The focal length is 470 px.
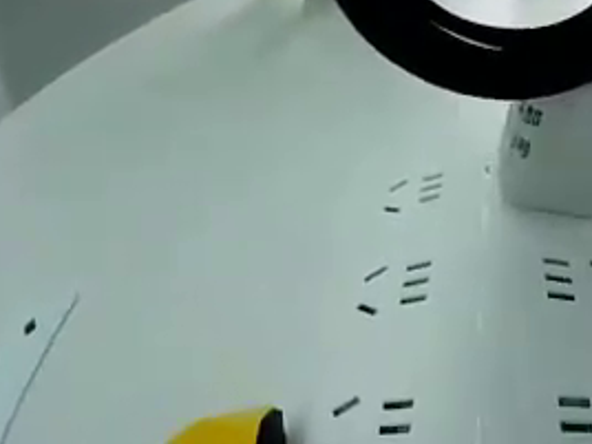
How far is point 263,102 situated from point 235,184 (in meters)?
0.110

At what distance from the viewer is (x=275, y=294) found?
18.6 cm

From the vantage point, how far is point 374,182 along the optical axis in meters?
0.227

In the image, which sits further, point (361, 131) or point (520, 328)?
point (361, 131)

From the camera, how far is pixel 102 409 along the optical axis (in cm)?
16.5

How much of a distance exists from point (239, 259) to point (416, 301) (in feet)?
0.353

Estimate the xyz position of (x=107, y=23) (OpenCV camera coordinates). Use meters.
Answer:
(-1.176, -1.047, 2.374)

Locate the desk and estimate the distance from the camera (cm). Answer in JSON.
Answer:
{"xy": [151, 215], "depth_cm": 26.4}

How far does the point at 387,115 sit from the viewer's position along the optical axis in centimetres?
28.0

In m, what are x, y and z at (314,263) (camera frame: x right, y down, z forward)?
(0.007, 0.017, 0.193)

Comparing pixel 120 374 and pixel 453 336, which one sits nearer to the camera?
pixel 453 336

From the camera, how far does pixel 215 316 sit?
0.611 ft

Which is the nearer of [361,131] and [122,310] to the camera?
[122,310]

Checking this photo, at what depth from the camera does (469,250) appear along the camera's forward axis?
12.9cm

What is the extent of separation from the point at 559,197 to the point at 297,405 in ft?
0.349

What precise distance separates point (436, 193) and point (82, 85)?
0.620 m

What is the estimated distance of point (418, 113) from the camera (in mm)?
273

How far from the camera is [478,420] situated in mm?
81
